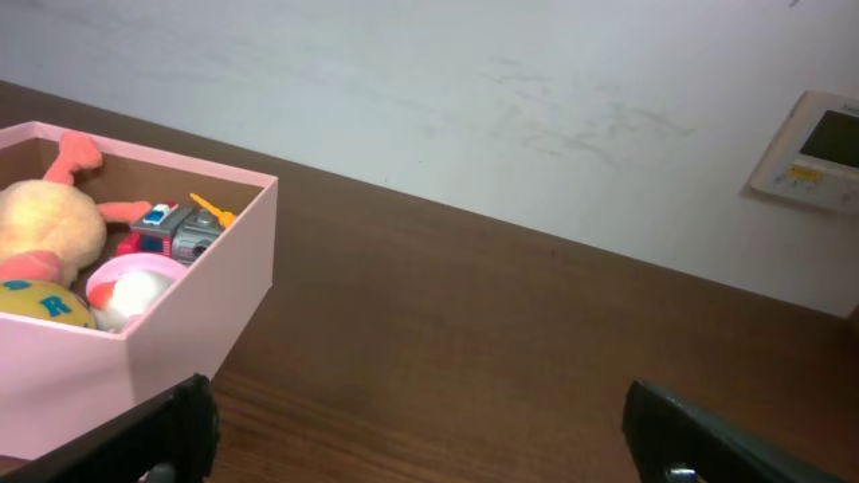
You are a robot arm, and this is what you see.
Prompt: Could you estimate how far the ball located at (34, 299) is from the camera, in cm?
Response: About 21.6cm

Prompt: Horizontally speaking, is the ball located at (34, 299) right of the tool tip?
Response: No

